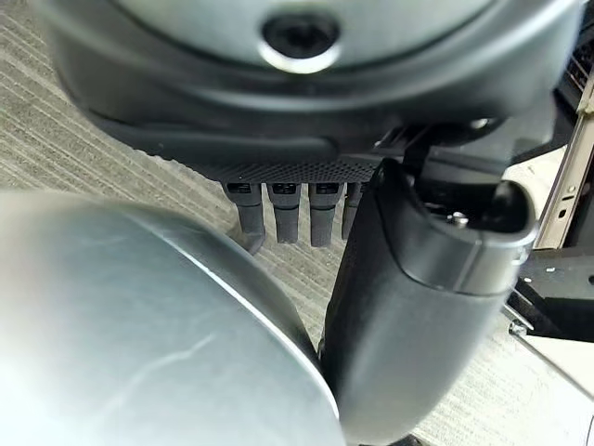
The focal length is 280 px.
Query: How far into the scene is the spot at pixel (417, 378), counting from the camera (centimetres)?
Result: 7.3 centimetres
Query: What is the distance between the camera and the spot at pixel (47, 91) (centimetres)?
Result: 50.5 centimetres
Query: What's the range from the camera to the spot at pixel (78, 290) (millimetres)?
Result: 63 millimetres
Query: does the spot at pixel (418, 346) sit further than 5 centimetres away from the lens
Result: yep
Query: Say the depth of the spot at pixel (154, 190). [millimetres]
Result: 545 millimetres
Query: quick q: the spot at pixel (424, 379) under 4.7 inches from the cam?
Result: yep
